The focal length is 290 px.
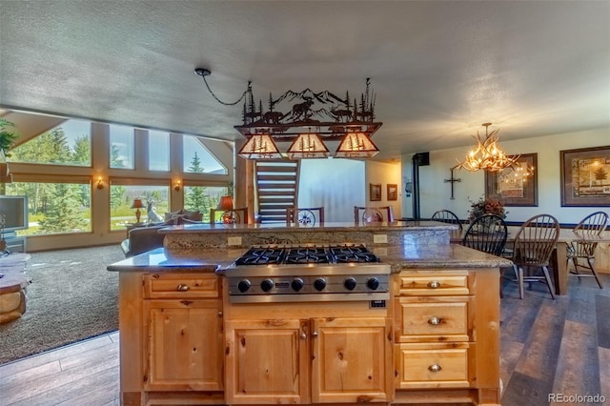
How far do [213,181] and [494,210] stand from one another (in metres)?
8.99

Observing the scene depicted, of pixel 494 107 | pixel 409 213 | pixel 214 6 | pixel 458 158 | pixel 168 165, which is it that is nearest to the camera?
pixel 214 6

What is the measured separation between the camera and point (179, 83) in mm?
2742

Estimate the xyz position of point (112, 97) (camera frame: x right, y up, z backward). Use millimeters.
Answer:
(-2035, 1116, -3082)

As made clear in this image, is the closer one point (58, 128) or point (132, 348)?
point (132, 348)

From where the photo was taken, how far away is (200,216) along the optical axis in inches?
317

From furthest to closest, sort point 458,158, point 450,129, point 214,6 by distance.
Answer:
point 458,158
point 450,129
point 214,6

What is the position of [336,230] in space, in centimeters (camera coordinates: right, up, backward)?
(26, -22, -238)

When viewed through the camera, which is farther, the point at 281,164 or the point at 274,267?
the point at 281,164

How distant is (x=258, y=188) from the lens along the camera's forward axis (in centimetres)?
701

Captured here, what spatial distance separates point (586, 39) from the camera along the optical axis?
80.5 inches

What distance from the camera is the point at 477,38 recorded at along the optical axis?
2002 mm

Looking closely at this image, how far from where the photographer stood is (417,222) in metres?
2.66

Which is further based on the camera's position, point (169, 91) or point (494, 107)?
point (494, 107)

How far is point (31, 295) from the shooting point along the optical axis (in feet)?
12.6

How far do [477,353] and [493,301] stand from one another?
13.0 inches

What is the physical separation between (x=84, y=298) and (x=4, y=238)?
9.80 ft

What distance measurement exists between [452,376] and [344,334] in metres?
0.74

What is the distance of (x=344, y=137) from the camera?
8.50ft

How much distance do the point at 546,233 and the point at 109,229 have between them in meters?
10.00

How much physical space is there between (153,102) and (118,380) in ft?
8.84

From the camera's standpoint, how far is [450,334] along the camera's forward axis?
70.0 inches

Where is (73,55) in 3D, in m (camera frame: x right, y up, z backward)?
(-1.75, 1.12, -2.20)
